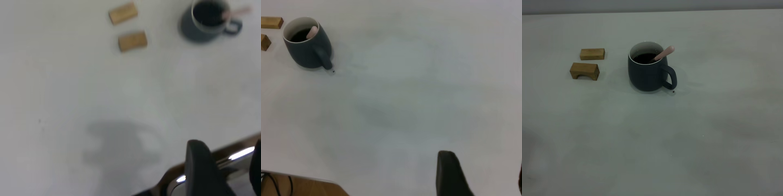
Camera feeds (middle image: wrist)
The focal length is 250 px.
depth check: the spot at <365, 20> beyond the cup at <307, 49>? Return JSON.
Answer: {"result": true}
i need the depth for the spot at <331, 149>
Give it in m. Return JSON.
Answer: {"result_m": 0.503}
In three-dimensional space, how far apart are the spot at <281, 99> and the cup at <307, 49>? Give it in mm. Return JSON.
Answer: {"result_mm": 130}
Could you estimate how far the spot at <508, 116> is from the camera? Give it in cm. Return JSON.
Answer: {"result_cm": 52.0}
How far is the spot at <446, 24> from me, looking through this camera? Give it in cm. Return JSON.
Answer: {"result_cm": 65.7}
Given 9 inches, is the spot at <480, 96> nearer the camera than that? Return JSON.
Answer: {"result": false}
